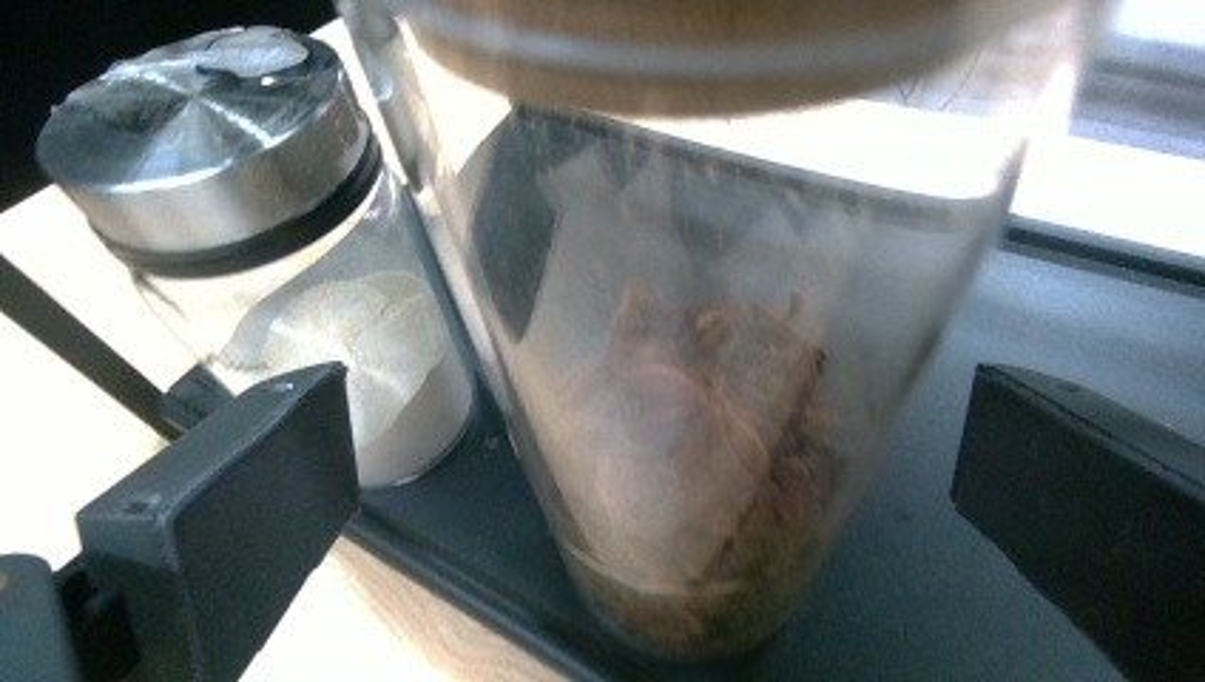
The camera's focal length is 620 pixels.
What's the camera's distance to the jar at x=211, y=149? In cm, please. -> approx. 10.4 cm
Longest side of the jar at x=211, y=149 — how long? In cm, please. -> approx. 11.5 cm
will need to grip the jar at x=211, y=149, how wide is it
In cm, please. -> approx. 5.4 cm
